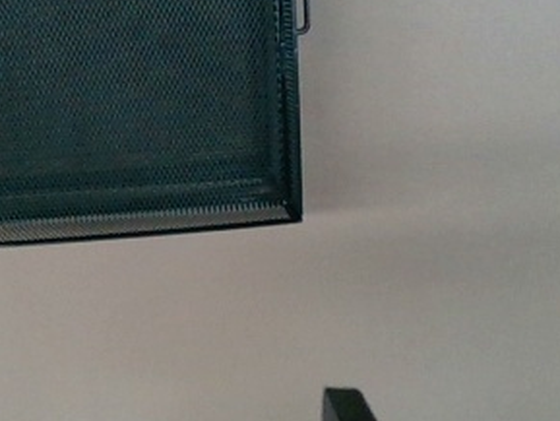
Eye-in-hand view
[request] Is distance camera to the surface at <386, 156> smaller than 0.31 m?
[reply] no
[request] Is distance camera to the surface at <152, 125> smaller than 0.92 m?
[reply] yes
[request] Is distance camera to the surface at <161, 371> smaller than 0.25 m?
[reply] no
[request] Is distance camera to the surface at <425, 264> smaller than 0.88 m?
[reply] yes
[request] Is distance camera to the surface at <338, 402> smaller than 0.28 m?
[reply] yes
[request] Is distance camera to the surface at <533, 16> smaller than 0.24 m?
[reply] no
